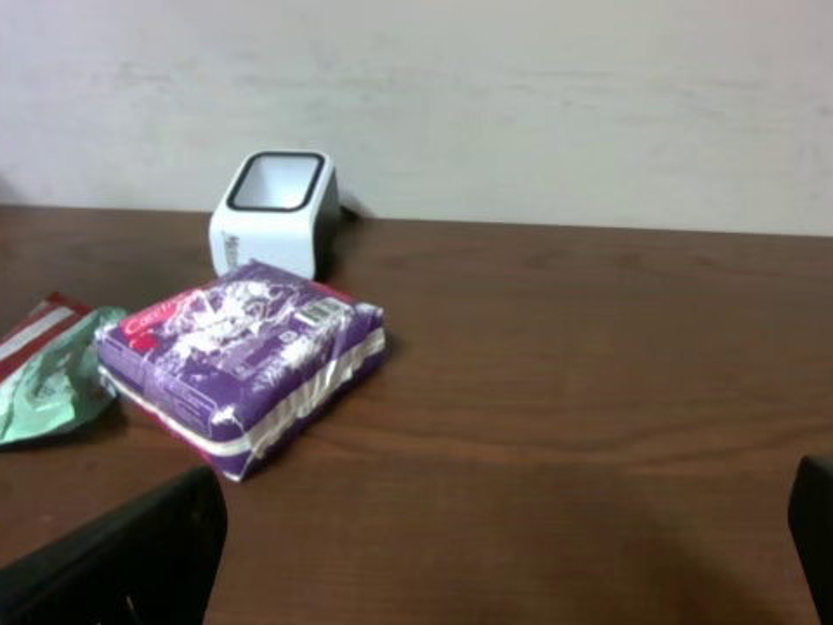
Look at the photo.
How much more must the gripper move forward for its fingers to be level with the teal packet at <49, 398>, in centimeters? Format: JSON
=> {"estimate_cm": 18.1}
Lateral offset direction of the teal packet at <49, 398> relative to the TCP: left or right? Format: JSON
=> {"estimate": "left"}
